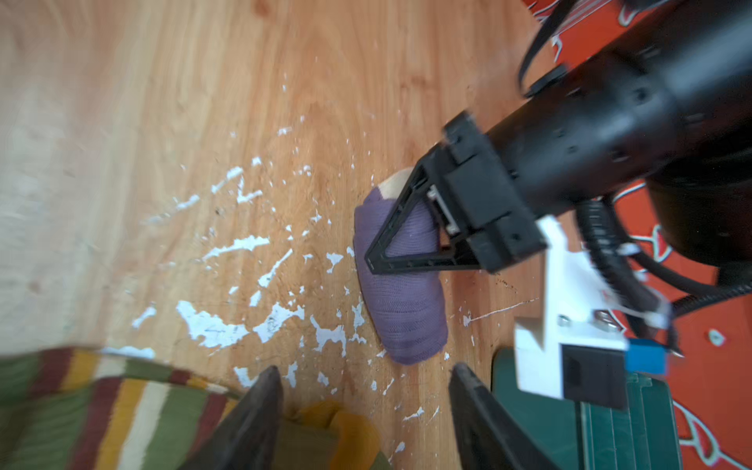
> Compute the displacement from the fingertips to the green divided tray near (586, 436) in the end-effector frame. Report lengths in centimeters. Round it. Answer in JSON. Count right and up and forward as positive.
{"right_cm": 17, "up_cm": -14, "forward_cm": 5}
